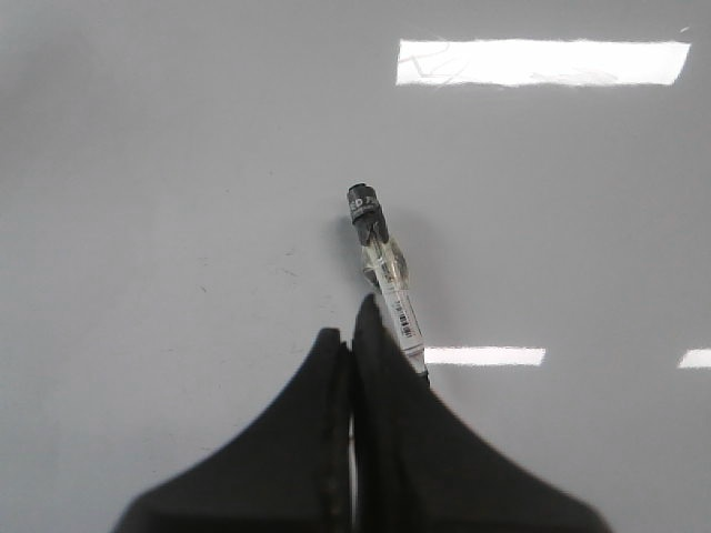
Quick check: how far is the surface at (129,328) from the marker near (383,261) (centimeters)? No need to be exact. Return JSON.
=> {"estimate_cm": 17}
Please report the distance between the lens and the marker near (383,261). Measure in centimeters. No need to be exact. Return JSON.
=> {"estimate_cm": 35}
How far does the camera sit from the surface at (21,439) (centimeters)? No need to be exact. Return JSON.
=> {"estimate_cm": 33}
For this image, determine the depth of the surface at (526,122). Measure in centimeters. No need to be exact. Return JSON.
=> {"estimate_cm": 41}
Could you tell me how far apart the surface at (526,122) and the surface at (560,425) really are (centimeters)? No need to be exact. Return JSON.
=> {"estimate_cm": 21}
